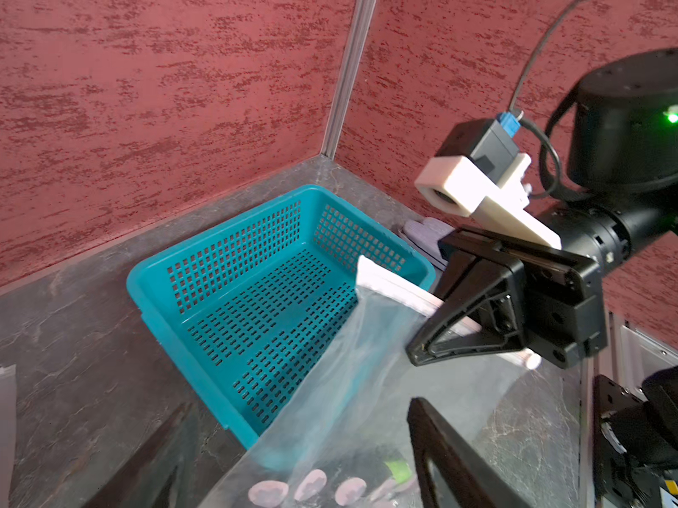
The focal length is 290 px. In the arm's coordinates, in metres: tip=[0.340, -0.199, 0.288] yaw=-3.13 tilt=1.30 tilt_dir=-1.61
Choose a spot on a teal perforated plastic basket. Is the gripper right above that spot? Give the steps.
Teal perforated plastic basket: at (245, 299)
Where the gripper would land: below the picture
Offset right in the picture ≈ -0.043 m
Offset up in the picture ≈ 0.249 m
Picture right, in the arm's axes = (cos(yaw), sin(yaw)) = (cos(-3.13), sin(-3.13)) = (-1.000, -0.012)
Picture up, in the arm's axes = (-sin(yaw), cos(yaw)) = (0.012, -1.000)
Move = offset right · picture right + offset up · picture up = -0.043 · (-1.000, -0.012) + 0.249 · (0.012, -1.000) = (0.046, -0.248) m
New position = tip + move = (0.340, -0.199) + (0.046, -0.248) = (0.386, -0.447) m
Length of the move = √(0.046² + (-0.248)²) = 0.252 m
Lined up (within 0.02 m)? 0.252 ≥ 0.02, so no
